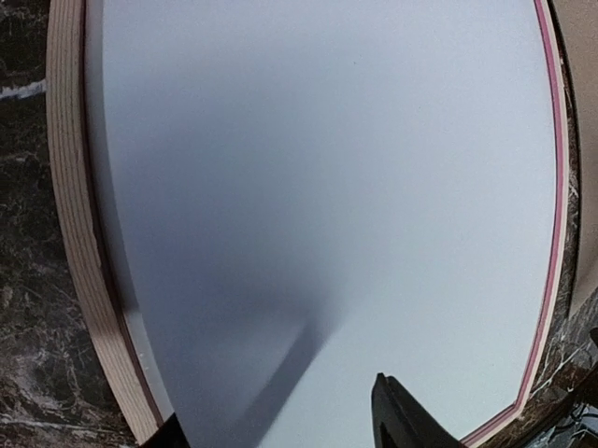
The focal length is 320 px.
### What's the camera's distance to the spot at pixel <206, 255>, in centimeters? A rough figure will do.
It's 12 centimeters away.

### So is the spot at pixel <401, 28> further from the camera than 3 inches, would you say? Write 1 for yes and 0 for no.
1

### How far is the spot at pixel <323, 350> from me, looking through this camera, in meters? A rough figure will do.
Around 0.15 meters.

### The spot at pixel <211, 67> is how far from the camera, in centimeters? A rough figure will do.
Estimated at 11 centimeters.

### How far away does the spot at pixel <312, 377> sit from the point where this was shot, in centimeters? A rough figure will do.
Roughly 15 centimeters.

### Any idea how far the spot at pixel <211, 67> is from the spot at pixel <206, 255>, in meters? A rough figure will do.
Somewhere around 0.07 meters.

